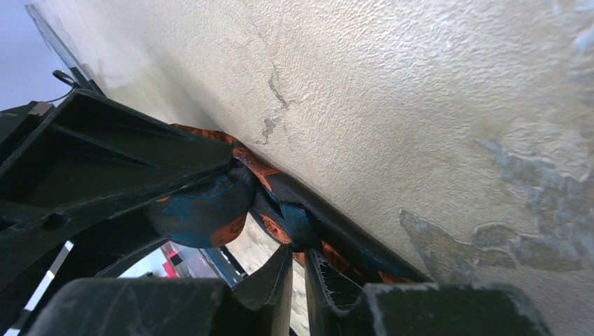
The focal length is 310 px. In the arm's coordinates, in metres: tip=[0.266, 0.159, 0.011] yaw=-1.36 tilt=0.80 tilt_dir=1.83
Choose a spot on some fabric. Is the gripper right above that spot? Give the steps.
Fabric: at (199, 216)
Where the gripper would land: (313, 233)
Offset right in the image ≈ -0.046 m
Offset up in the image ≈ 0.003 m
Image right, in the arm's axes = (cos(yaw), sin(yaw)) = (cos(-1.36), sin(-1.36)) = (0.209, -0.978)
Image up, in the arm's axes = (-sin(yaw), cos(yaw)) = (0.978, 0.209)
Move = offset right × image right + offset up × image up = -0.046 × (0.209, -0.978) + 0.003 × (0.978, 0.209) = (-0.007, 0.046) m
New position = tip + move = (0.266, 0.159) + (-0.007, 0.046) = (0.259, 0.205) m
Distance to move = √((-0.007)² + 0.046²) = 0.047 m
Lined up (within 0.02 m)? 0.047 ≥ 0.02, so no
